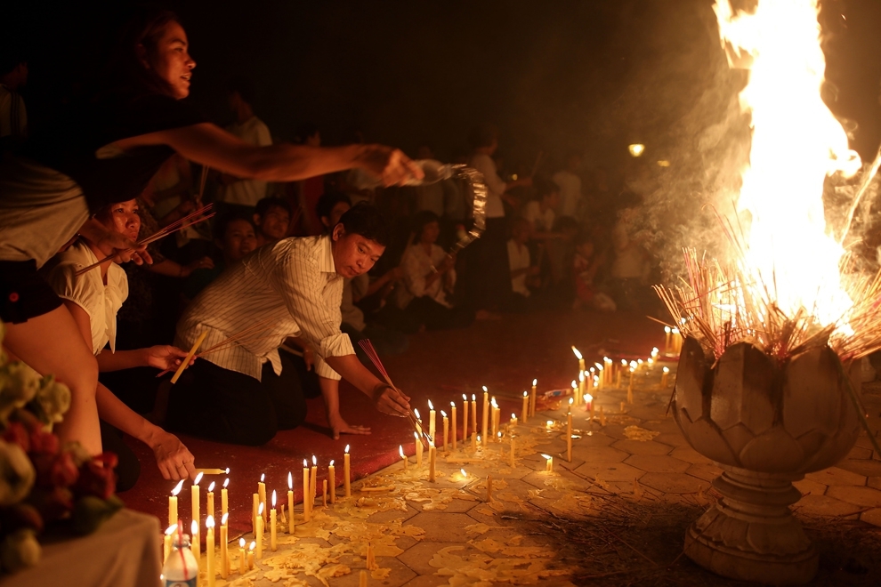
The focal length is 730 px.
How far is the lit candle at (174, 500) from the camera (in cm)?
260.7
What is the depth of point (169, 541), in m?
2.47
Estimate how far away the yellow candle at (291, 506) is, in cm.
307.8
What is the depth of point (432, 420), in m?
3.91
